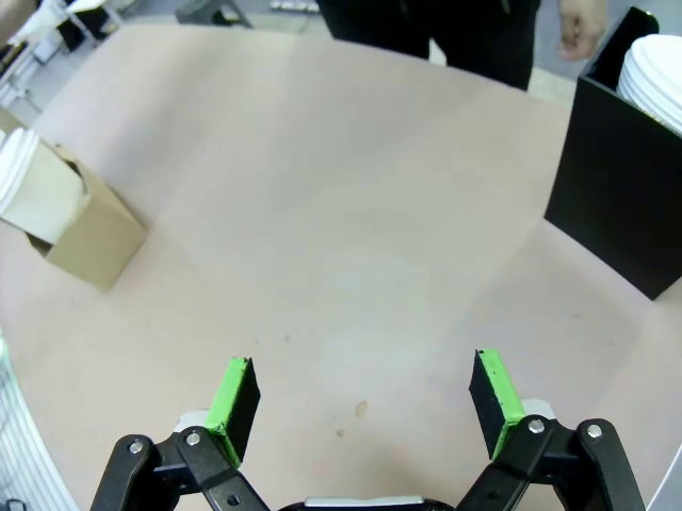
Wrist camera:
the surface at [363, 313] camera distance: 0.279 m
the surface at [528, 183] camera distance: 0.280 m
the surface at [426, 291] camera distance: 0.272 m
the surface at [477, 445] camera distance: 0.220 m
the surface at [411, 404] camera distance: 0.244 m
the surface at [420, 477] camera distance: 0.223 m
